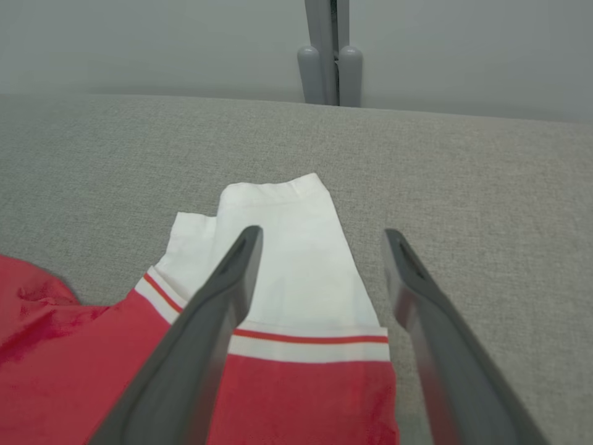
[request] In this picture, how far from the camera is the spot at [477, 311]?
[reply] 16.5 centimetres
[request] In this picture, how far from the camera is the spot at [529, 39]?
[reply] 36.9 centimetres
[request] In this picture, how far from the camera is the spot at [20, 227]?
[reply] 24.7 centimetres
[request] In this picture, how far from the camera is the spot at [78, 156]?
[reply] 27.9 centimetres
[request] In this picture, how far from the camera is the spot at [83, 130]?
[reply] 29.9 centimetres
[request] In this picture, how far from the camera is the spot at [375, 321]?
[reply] 17.0 centimetres
